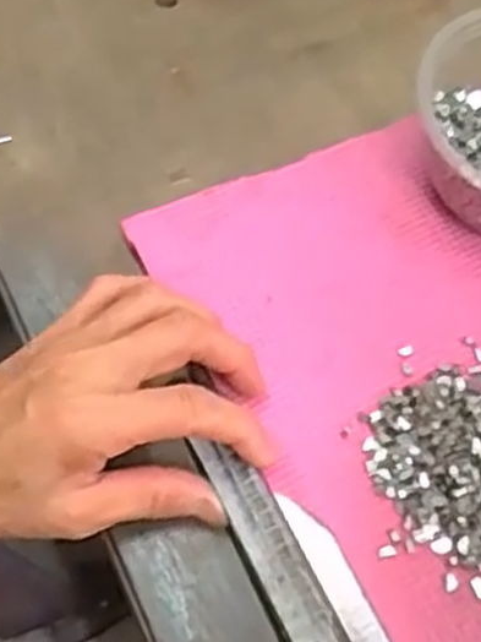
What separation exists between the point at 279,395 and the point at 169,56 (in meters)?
0.208

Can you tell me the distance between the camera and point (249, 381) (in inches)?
15.13

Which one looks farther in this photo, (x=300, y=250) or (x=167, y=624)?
(x=300, y=250)

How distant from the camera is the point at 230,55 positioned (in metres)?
0.501

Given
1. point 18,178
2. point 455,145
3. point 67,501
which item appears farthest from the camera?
point 18,178

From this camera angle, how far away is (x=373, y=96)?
481 millimetres

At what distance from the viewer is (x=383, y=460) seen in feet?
1.260

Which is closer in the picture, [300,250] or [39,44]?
[300,250]

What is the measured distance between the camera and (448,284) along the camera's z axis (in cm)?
42.9

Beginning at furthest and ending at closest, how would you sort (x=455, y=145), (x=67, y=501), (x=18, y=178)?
1. (x=18, y=178)
2. (x=455, y=145)
3. (x=67, y=501)

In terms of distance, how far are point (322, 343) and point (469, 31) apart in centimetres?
15.9

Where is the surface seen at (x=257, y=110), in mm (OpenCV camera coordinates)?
(9, -109, 481)

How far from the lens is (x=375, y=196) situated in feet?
1.463

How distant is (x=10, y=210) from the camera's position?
1.469 ft

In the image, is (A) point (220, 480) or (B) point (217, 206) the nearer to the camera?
(A) point (220, 480)

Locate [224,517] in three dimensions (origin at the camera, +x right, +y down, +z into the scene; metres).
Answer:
(-0.006, 0.078, 0.375)

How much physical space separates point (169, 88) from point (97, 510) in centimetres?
23.2

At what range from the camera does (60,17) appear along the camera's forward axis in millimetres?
500

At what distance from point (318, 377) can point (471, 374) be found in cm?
6.7

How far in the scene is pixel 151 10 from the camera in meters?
0.509

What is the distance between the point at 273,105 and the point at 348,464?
0.199 m

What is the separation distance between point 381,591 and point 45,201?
9.30 inches

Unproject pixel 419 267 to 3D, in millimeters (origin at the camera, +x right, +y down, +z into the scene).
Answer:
(84, -25, 432)
